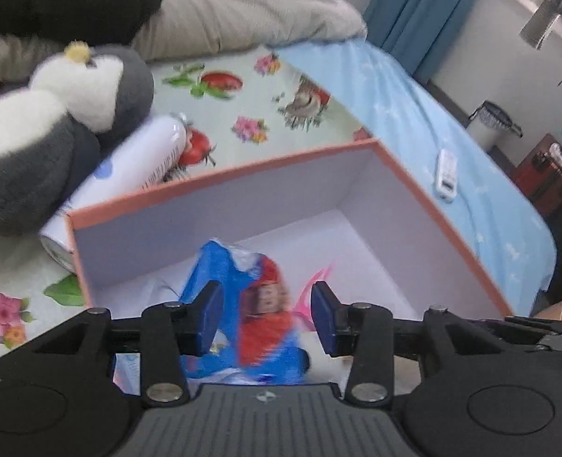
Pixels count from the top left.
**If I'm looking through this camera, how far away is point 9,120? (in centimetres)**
That's 23.7 centimetres.

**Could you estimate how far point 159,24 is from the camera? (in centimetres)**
Point 159,24 sits about 44.7 centimetres away.

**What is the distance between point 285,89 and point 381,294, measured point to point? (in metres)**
Roughly 0.368 metres.

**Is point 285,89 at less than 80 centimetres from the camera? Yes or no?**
yes

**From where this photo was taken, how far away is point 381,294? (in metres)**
Somewhere near 0.382 metres.

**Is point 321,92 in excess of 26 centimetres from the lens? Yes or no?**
yes

